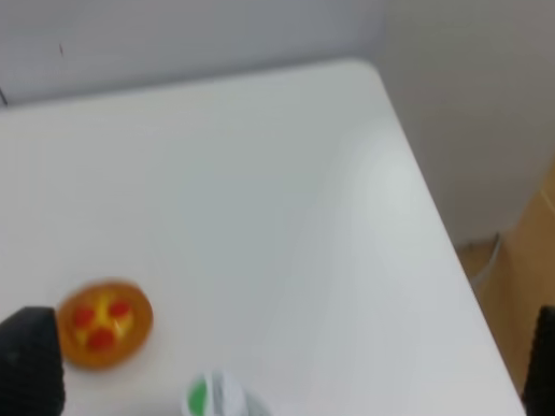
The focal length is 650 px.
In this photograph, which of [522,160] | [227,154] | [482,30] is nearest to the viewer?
[227,154]

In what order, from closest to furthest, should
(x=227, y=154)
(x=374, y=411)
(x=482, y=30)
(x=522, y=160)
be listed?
(x=374, y=411) → (x=227, y=154) → (x=482, y=30) → (x=522, y=160)

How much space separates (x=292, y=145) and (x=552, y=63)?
46.9 centimetres

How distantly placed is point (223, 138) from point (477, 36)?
1.242ft

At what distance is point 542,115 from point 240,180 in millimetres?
599

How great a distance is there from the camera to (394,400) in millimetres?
493

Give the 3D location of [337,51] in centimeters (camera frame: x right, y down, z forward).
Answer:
(6.9, -18.2, 74.7)

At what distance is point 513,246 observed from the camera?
149.5 cm

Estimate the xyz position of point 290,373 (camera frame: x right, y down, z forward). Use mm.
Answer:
(10, 129, 508)

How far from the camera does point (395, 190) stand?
61.8 cm

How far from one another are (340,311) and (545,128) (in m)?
0.667

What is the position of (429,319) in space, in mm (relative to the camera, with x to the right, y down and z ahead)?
(125, 91, 534)

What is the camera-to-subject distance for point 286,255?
0.576 metres

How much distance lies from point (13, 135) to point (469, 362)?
0.495 metres

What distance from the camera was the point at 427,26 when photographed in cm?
79.1

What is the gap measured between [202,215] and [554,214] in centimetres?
118.8

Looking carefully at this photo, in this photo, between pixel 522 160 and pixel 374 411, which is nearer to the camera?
pixel 374 411

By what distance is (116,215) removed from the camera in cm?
60.6

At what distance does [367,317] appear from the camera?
0.536 m

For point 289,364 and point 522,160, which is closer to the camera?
point 289,364

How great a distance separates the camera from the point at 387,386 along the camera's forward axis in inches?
19.68

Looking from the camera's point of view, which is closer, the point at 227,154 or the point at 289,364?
the point at 289,364

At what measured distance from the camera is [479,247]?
148.8 cm
